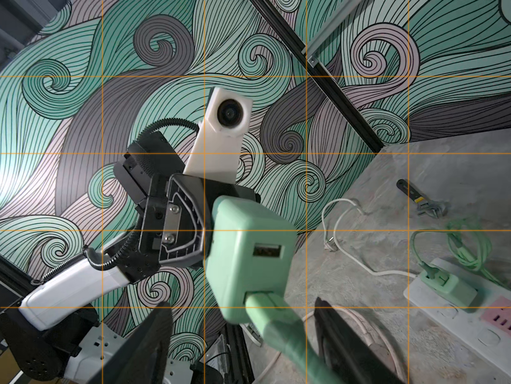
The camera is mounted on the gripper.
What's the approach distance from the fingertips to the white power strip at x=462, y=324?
10.0 centimeters

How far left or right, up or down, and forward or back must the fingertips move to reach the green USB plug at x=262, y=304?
0.9 centimeters to the right / 1.7 centimeters up / 0.9 centimeters back

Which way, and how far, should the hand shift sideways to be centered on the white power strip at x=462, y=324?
27.2 centimeters to the right

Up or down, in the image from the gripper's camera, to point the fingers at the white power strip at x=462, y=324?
Down

